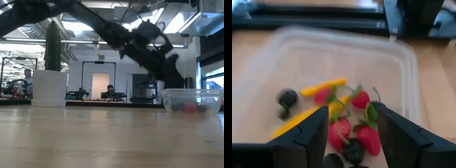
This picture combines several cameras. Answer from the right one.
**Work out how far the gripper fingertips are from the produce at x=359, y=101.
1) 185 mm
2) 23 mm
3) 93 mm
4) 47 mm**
3) 93 mm

